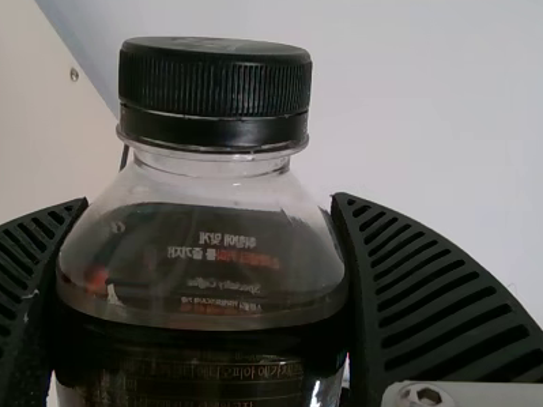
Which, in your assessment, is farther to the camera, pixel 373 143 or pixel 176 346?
pixel 373 143

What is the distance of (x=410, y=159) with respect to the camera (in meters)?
0.80

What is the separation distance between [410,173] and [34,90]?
55.6 centimetres

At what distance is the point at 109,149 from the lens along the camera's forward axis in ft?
2.36

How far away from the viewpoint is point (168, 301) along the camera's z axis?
0.09 meters

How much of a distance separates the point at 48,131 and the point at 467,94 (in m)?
0.51

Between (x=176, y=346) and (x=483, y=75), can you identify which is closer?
(x=176, y=346)

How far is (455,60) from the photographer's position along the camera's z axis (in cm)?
62.8

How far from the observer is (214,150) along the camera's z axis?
0.09 meters

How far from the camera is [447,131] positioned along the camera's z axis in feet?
2.44

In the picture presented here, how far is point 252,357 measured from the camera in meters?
0.09

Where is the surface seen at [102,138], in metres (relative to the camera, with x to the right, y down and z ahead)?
(-0.227, -0.088, 0.699)

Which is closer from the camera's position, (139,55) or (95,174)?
(139,55)

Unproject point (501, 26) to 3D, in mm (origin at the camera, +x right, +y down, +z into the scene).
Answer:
(248, -192, 587)

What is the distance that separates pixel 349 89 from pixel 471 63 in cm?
14.3

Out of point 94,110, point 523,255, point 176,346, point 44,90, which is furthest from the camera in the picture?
point 523,255

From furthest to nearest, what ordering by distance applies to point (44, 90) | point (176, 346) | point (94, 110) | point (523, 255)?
point (523, 255)
point (94, 110)
point (44, 90)
point (176, 346)

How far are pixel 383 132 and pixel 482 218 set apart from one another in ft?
1.13

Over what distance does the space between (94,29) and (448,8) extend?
394mm

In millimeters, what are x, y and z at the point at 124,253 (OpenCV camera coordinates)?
(-26, 9, 92)

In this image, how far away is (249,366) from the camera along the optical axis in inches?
3.43

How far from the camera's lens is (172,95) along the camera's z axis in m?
0.09

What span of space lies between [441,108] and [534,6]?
16.8 cm
